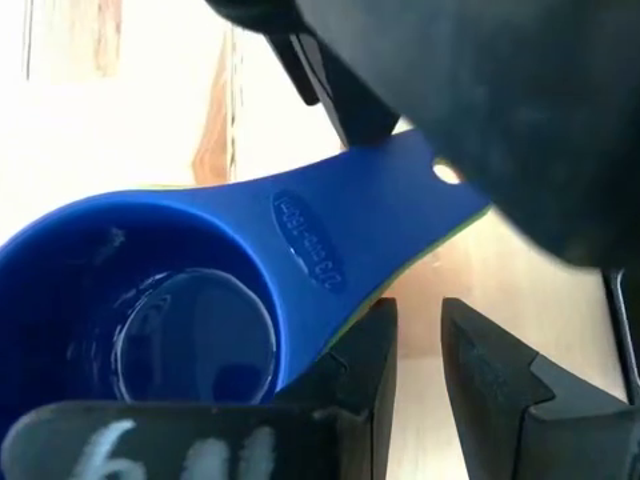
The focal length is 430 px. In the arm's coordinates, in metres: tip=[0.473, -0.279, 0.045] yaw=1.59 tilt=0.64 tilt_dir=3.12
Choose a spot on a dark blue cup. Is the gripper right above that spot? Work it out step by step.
Dark blue cup: at (170, 294)
Going straight down, the gripper lands at: (409, 334)
Offset right in the image: about -0.076 m
Offset up in the image: about 0.010 m
Image right, in the arm's axes = (cos(yaw), sin(yaw)) = (cos(1.59), sin(1.59)) = (-0.019, 1.000)
Image up, in the arm's axes = (-sin(yaw), cos(yaw)) = (-1.000, -0.019)
Move = offset right * image right + offset up * image up = -0.076 * (-0.019, 1.000) + 0.010 * (-1.000, -0.019) = (-0.009, -0.076) m
Goal = tip + move = (0.473, -0.279) + (-0.009, -0.076) = (0.464, -0.355) m
Length of the move = sqrt((-0.009)^2 + (-0.076)^2) = 0.077 m
Lined up (within 0.02 m)? 0.077 >= 0.02, so no
